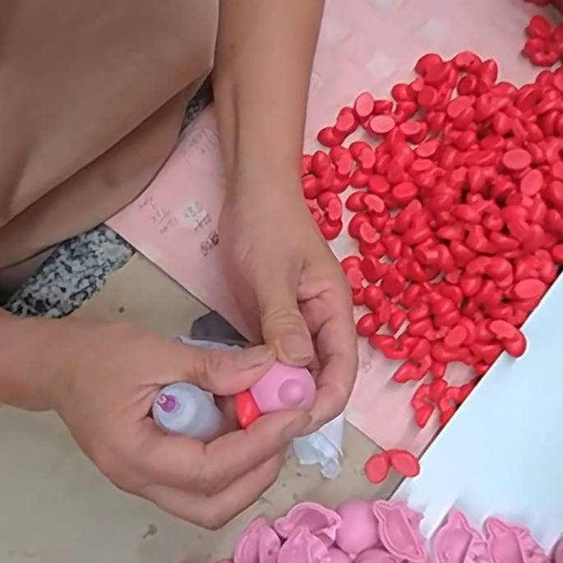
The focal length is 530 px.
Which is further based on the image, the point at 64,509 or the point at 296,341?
the point at 64,509

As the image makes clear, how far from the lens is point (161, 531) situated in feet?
1.042

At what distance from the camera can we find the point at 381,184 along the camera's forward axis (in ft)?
1.156

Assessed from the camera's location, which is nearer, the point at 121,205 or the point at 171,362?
the point at 171,362

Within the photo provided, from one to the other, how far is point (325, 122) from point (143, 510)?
0.279 m

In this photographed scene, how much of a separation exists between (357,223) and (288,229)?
0.096m

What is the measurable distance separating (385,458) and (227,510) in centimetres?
13.2

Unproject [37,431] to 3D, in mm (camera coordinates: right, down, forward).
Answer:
(-149, 91, 325)

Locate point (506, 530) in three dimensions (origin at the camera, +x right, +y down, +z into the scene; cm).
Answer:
(12.9, 14.2, 30.5)

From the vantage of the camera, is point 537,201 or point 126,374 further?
point 537,201

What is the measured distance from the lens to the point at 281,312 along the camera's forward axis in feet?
0.825

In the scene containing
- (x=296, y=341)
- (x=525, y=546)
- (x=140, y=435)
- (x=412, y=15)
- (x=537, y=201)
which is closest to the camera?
(x=140, y=435)

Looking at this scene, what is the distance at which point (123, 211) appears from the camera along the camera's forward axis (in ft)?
1.136

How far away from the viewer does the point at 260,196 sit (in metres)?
0.276

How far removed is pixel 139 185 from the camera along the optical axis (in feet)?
1.132

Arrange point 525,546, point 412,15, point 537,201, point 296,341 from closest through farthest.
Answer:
point 296,341 → point 525,546 → point 537,201 → point 412,15

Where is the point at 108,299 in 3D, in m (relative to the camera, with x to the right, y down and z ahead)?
(-0.110, 0.012, 0.340)

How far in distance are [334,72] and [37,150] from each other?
0.704ft

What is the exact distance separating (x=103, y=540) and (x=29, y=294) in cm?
15.6

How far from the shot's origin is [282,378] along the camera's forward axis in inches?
9.14

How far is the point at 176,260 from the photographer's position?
0.344 meters

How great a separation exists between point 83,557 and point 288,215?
0.759 feet

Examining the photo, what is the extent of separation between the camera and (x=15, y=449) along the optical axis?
1.049 ft
